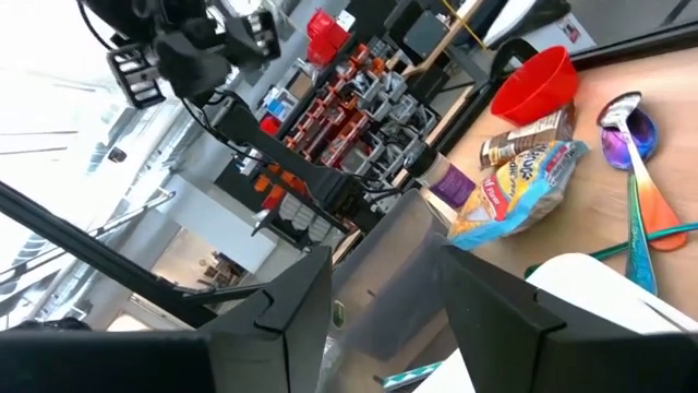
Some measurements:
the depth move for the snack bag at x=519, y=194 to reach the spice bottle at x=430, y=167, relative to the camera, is farther
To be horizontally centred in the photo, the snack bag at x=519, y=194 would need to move left.
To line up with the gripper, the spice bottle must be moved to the left in this image.
